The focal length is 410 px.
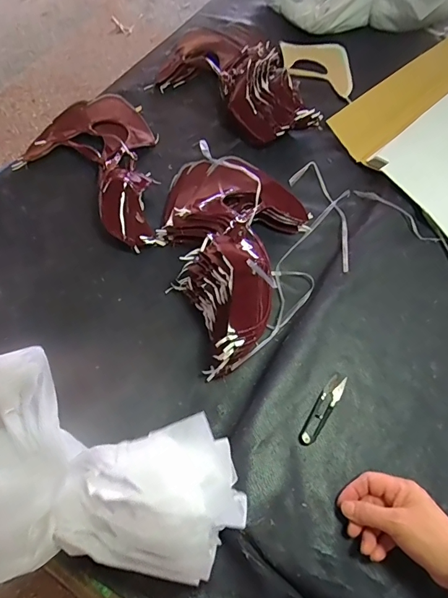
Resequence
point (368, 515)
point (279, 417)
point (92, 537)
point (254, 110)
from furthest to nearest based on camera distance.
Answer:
point (254, 110)
point (279, 417)
point (368, 515)
point (92, 537)

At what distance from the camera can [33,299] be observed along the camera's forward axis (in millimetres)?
599

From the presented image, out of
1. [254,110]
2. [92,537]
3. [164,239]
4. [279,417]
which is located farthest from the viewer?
[254,110]

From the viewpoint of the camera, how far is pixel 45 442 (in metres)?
0.42

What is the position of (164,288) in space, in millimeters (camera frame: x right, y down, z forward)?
(-89, -16, 615)

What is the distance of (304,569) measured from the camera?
0.44m

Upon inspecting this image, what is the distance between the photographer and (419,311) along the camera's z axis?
0.59 m

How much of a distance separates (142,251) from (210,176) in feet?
0.53

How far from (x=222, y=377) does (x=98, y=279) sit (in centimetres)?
23.8

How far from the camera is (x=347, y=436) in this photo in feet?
1.66

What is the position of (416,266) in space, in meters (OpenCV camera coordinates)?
(0.283, -0.048, 0.610)

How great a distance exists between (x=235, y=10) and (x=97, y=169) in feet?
1.75

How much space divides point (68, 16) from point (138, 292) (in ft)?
6.72

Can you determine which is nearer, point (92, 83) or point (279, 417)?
point (279, 417)

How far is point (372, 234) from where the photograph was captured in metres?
0.62

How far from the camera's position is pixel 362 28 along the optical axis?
3.091 feet

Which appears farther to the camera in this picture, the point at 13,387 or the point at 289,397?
the point at 289,397

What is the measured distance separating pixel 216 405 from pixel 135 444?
15.3cm

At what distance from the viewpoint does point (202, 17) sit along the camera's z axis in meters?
0.91

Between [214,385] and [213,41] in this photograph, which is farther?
[213,41]

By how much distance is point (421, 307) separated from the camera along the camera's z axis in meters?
0.59

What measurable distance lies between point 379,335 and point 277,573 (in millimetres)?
315

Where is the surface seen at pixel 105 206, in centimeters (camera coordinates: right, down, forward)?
(-18.0, -14.0, 62.8)
